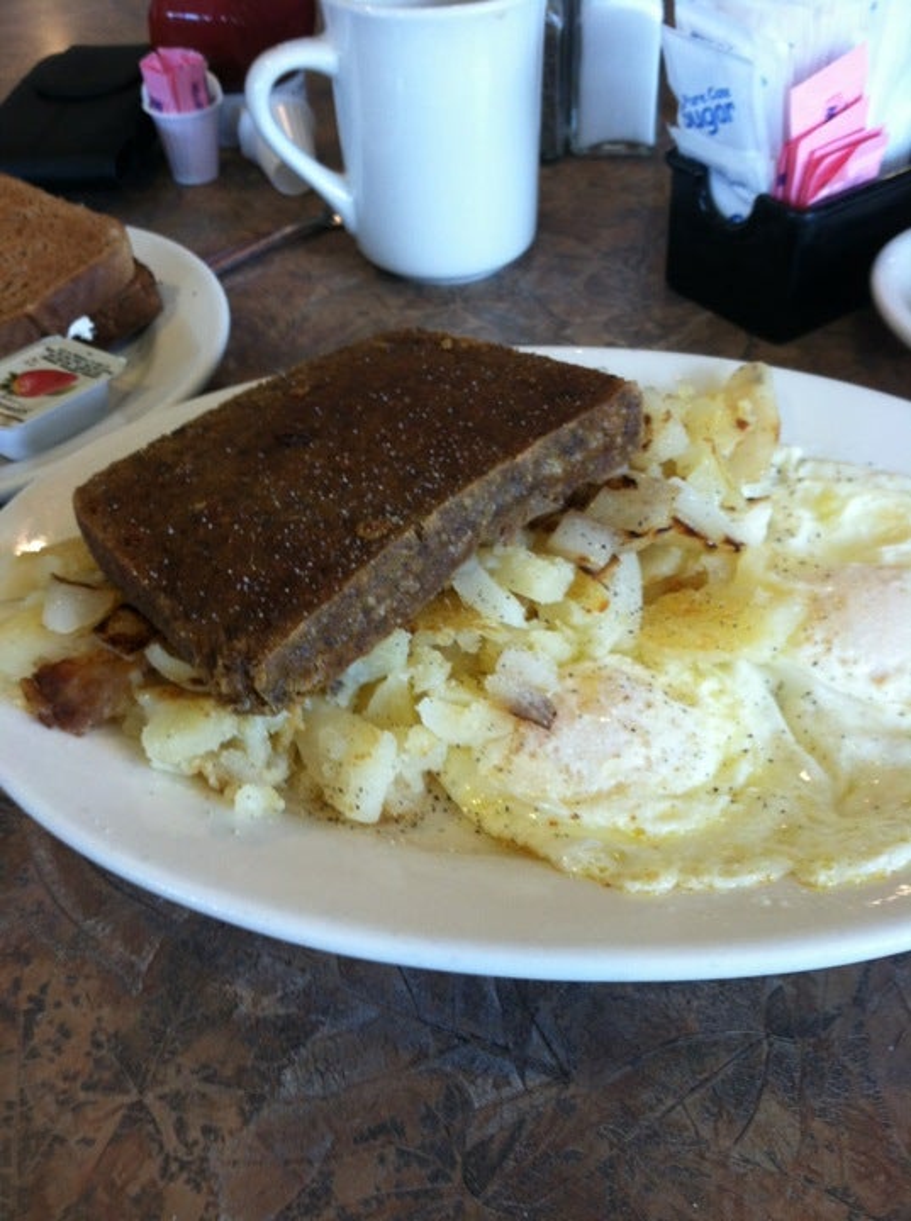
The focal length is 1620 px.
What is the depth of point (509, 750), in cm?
39.9
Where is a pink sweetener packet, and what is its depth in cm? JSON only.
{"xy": [815, 143], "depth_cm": 52.2}
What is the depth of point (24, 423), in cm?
50.6
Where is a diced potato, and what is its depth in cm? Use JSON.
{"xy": [348, 760], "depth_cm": 38.8}
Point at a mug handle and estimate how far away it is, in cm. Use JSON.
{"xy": [277, 136], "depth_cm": 57.5}
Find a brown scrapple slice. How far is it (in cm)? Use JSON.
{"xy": [345, 499], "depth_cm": 40.4}
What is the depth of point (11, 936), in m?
0.394
